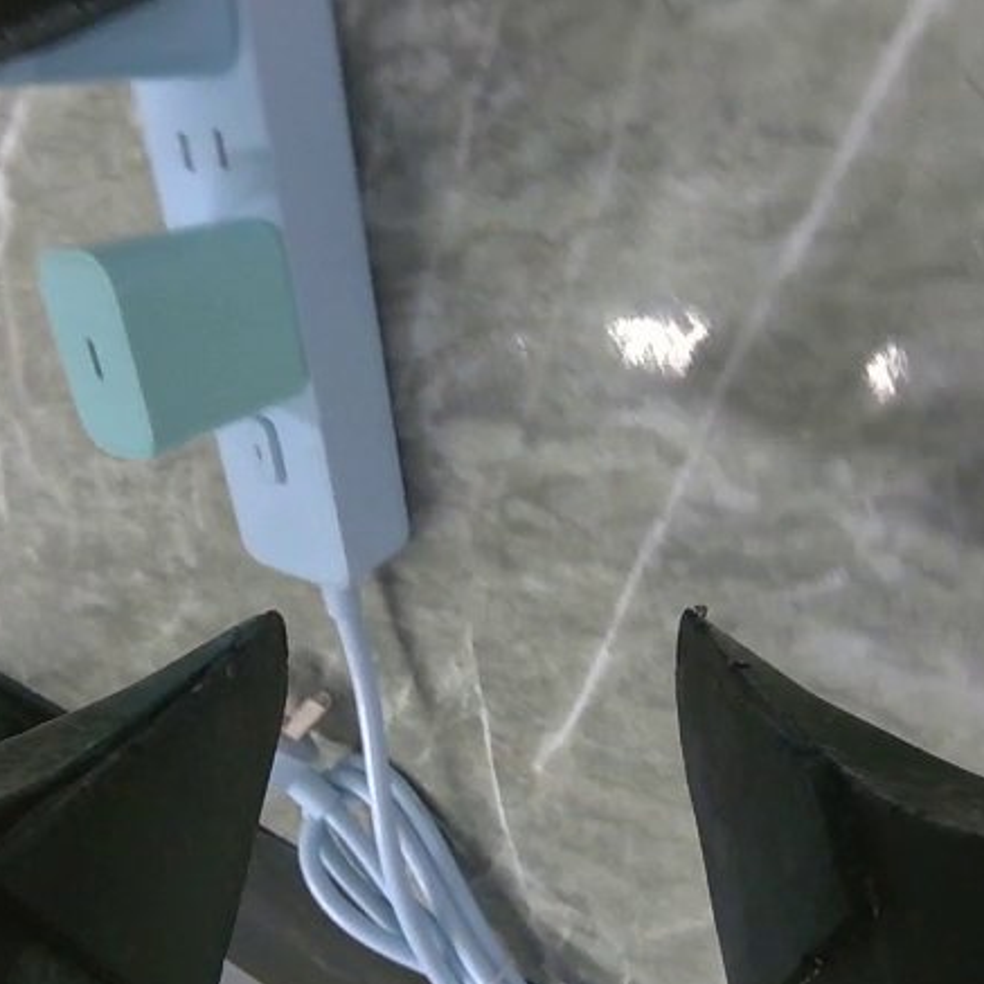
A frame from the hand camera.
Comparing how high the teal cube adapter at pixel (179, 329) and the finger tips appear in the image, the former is higher.
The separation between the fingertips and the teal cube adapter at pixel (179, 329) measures 0.087 m.
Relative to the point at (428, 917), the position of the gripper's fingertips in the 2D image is higher.
